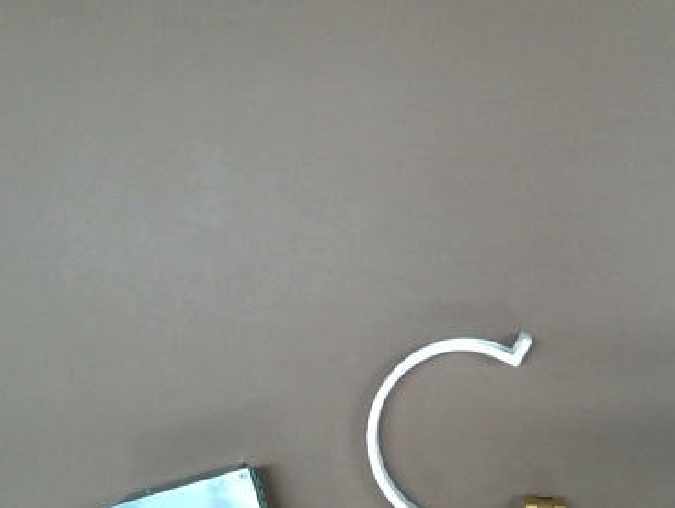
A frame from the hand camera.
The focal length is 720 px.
Query: More than 10 inches between the camera and pixel x=418, y=34?
Result: yep
Query: Work out how far pixel x=135, y=346 is from the camera's viewpoint.
Result: approximately 25.1 inches
Query: Any idea how far pixel x=411, y=481 is from pixel x=149, y=308?
Result: approximately 10.6 inches
Query: Find the depth of pixel x=149, y=308.
Result: approximately 25.1 inches
Query: please estimate depth for pixel x=495, y=440
Result: approximately 23.3 inches
